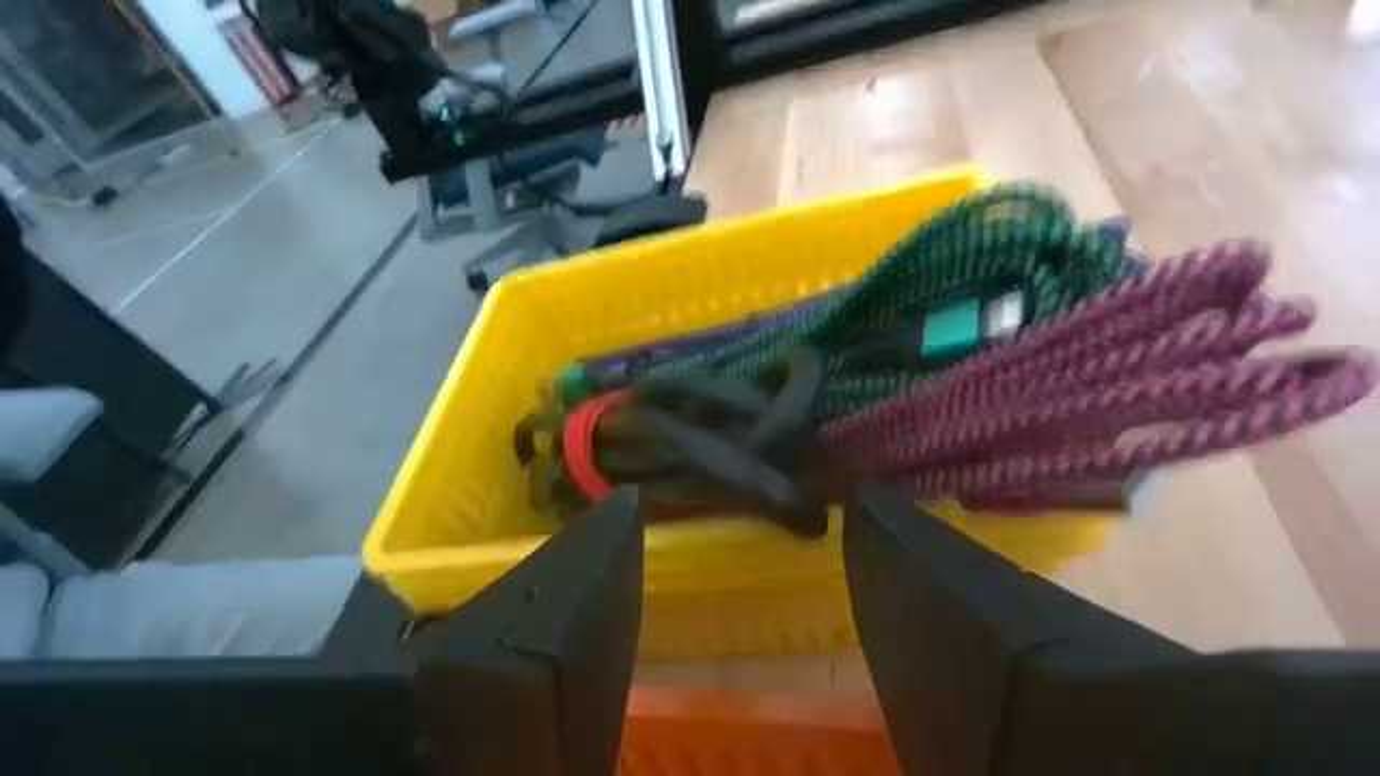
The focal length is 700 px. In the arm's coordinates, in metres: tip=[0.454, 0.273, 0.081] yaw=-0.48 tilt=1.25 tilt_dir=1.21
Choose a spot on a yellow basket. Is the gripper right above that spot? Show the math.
Yellow basket: pixel (744, 583)
Spot straight below the gripper: (853, 739)
Gap right in the image ≈ -0.010 m
Gap up in the image ≈ 0.010 m
Image right, in the arm's axes = (cos(yaw), sin(yaw)) = (cos(-0.48), sin(-0.48)) = (0.887, -0.462)
Image up, in the arm's axes = (-sin(yaw), cos(yaw)) = (0.462, 0.887)
Move = gap right × image right + gap up × image up = -0.010 × (0.887, -0.462) + 0.010 × (0.462, 0.887) = (-0.004, 0.013) m
Goal = tip + move = (0.454, 0.273) + (-0.004, 0.013) = (0.450, 0.286) m
Distance to move = √((-0.004)² + 0.013²) = 0.014 m
Lined up (within 0.02 m)? 0.014 < 0.02, so yes
